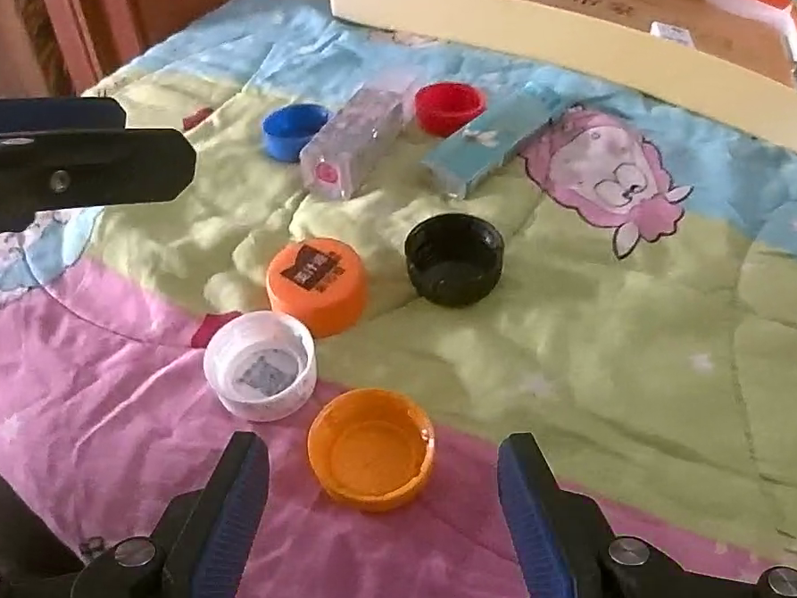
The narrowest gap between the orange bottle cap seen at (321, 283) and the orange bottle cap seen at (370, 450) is 3 cm.
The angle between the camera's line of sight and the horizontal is 51 deg.
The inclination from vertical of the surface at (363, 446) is 86 deg.
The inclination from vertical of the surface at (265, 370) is 69 deg.
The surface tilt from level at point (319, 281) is 2 deg.
